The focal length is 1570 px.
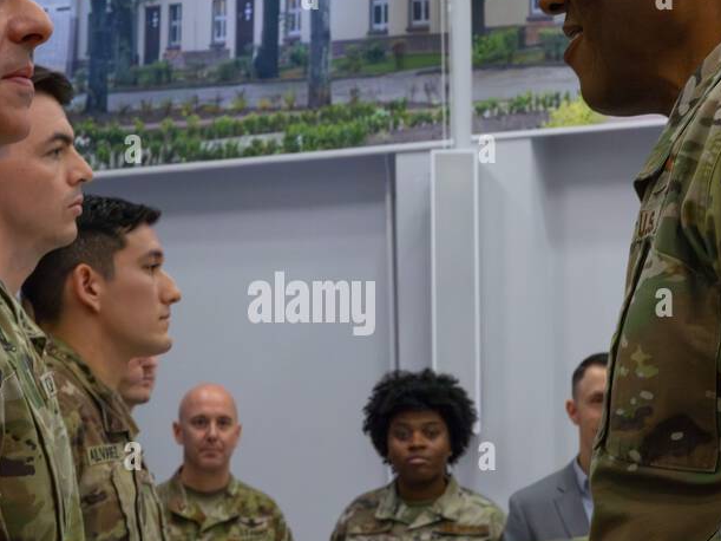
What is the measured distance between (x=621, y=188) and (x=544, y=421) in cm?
123

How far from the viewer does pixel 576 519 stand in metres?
5.55

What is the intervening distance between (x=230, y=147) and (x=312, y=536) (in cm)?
214

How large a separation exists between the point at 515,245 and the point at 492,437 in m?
0.98

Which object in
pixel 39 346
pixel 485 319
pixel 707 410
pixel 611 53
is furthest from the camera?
pixel 485 319

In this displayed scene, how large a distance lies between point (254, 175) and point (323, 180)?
1.33 ft

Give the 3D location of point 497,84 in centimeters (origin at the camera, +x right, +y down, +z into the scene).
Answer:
(70, -95, 812)

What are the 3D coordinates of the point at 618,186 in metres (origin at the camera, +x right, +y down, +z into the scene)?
(1.29, -0.42, 7.92)

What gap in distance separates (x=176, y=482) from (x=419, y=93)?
2.98 metres

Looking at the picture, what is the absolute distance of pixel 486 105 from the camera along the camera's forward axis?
8101 millimetres

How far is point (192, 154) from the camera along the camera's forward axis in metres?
8.60

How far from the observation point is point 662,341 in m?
1.72

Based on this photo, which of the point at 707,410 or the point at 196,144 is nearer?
the point at 707,410

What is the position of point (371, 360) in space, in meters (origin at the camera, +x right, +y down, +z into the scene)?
(0.06, 0.47, 8.18)

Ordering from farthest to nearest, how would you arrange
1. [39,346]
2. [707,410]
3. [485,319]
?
[485,319] → [39,346] → [707,410]

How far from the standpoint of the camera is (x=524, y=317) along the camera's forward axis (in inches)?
310

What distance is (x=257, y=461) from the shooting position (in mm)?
8341

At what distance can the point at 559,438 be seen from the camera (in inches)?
303

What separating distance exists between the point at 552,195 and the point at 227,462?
2.86 metres

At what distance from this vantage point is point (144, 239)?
3760mm

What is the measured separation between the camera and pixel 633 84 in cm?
204

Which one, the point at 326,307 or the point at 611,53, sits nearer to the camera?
the point at 611,53
